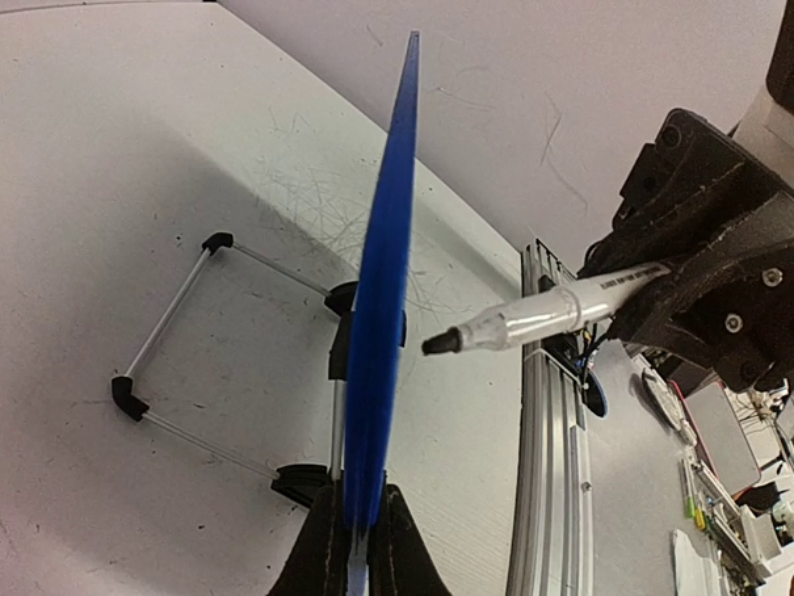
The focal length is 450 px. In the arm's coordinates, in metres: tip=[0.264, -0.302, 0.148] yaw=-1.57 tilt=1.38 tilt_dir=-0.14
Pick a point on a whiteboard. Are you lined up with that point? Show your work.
Whiteboard: pixel (385, 294)
Where the gripper would land if lowered vertically: (192, 576)
Offset right in the image ~ -0.034 m (measured parallel to the ground, though from here the point appears right of the landing spot)
Offset up in the image ~ -0.001 m
Image right, in the arm's axes = (cos(yaw), sin(yaw)) = (cos(-1.57), sin(-1.57)) = (0.001, -1.000)
Image up, in the arm's axes = (-sin(yaw), cos(yaw)) = (1.000, 0.001)
Move = offset right * image right + offset up * image up = -0.034 * (0.001, -1.000) + (-0.001) * (1.000, 0.001) = (-0.001, 0.034) m
New position = tip + move = (0.264, -0.302) + (-0.001, 0.034) = (0.263, -0.268) m
Length of the move = sqrt((-0.001)**2 + 0.034**2) = 0.034 m
Lined up (within 0.02 m)? 0.034 >= 0.02, so no
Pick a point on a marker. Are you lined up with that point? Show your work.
Marker: pixel (545, 318)
Where the gripper would land if lowered vertically: (192, 576)
Offset right in the image ~ 0.005 m
Offset up in the image ~ 0.017 m
Image right, in the arm's axes = (cos(yaw), sin(yaw)) = (cos(-1.57), sin(-1.57)) = (0.001, -1.000)
Image up, in the arm's axes = (-sin(yaw), cos(yaw)) = (1.000, 0.001)
Move = offset right * image right + offset up * image up = 0.005 * (0.001, -1.000) + 0.017 * (1.000, 0.001) = (0.017, -0.005) m
New position = tip + move = (0.264, -0.302) + (0.017, -0.005) = (0.281, -0.307) m
Length of the move = sqrt(0.017**2 + (-0.005)**2) = 0.018 m
Lined up (within 0.02 m)? 0.018 < 0.02, so yes
